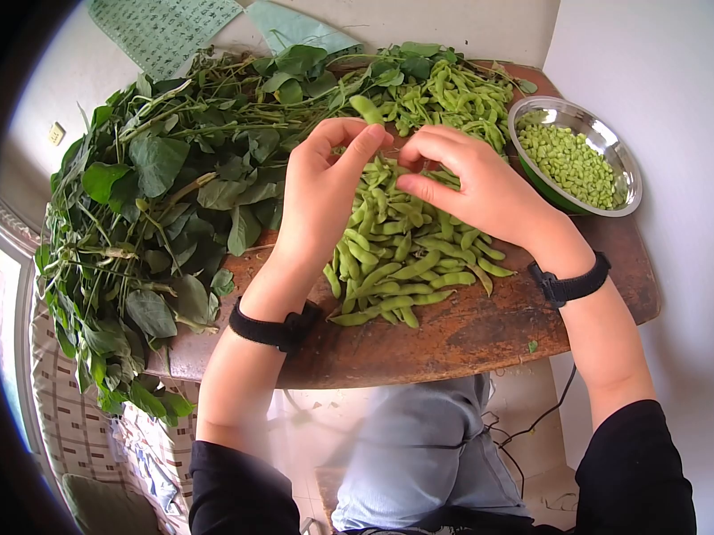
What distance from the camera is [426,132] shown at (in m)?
0.19

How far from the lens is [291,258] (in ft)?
0.63

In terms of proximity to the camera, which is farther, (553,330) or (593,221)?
(593,221)

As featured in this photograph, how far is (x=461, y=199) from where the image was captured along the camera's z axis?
0.639ft

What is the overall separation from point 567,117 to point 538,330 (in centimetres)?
32.0

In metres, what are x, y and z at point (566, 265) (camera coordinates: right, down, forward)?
(0.171, -0.001, 0.178)

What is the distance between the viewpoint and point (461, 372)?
25.3cm

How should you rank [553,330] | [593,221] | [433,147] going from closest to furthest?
[433,147]
[553,330]
[593,221]

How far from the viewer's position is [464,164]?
176 millimetres

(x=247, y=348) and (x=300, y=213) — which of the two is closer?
(x=300, y=213)

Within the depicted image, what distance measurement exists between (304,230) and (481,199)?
130mm

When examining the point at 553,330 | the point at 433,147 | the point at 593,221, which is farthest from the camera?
the point at 593,221

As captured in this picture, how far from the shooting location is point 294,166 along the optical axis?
0.632ft

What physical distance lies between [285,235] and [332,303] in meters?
0.13

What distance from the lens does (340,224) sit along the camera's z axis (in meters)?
0.20

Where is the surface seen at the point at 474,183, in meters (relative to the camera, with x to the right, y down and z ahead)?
(0.083, -0.061, 0.179)

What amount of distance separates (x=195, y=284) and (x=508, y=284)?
1.311 ft

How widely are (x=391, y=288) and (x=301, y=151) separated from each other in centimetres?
15.6

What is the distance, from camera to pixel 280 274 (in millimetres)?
196

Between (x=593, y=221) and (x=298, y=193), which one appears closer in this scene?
(x=298, y=193)

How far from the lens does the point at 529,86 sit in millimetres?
378

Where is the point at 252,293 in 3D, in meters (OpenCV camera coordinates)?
(-0.083, 0.020, 0.206)

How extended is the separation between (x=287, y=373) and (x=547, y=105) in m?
0.49
